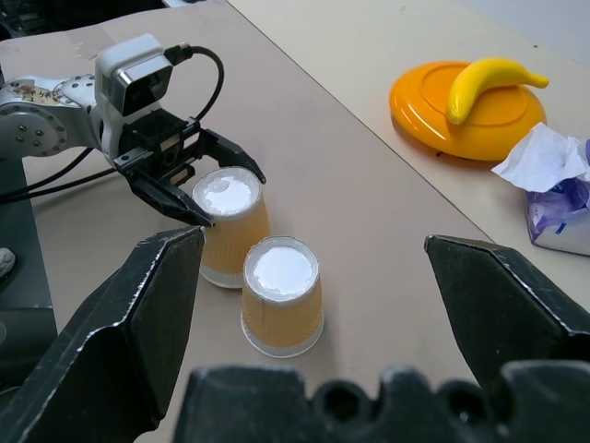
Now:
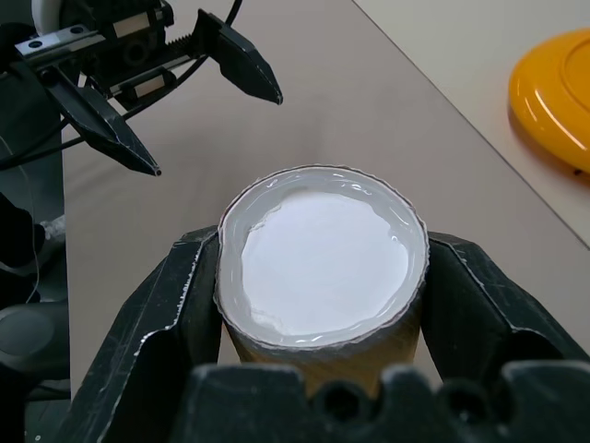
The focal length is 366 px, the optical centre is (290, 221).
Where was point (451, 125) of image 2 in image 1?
[353, 130]
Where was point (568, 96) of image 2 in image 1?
[427, 105]
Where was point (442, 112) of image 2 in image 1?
[346, 122]
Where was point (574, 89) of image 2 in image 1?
[430, 100]
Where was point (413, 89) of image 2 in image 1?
[323, 107]
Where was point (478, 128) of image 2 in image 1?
[373, 132]
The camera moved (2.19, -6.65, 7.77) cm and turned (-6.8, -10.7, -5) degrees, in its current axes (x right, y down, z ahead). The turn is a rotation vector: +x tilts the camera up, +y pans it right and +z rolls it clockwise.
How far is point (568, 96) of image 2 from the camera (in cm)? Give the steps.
In image 1: (427, 105)
Lens distortion: small
Corrected for the turn = (427, 105) rotated by (6.8, 10.7, 5) degrees = (535, 58)
Shift in y = 58 − 96 = -38 px
Pixels from centre = 58 − 221 = -163 px
Depth = (focal length × move down − pixels from centre × move ahead) ÷ shift = (366 × (-6.65) − (-163) × 7.77) ÷ (-38) = (-2433.9 − (-1266.51)) ÷ (-38) = -1167.39 ÷ (-38) = 30.7 cm
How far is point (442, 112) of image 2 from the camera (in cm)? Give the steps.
In image 1: (346, 122)
Lens distortion: small
Corrected for the turn = (346, 122) rotated by (6.8, 10.7, 5) degrees = (434, 76)
Shift in y = 76 − 112 = -36 px
Pixels from centre = 76 − 221 = -145 px
Depth = (focal length × move down − pixels from centre × move ahead) ÷ shift = (366 × (-6.65) − (-145) × 7.77) ÷ (-36) = (-2433.9 − (-1126.65)) ÷ (-36) = -1307.25 ÷ (-36) = 36.3 cm
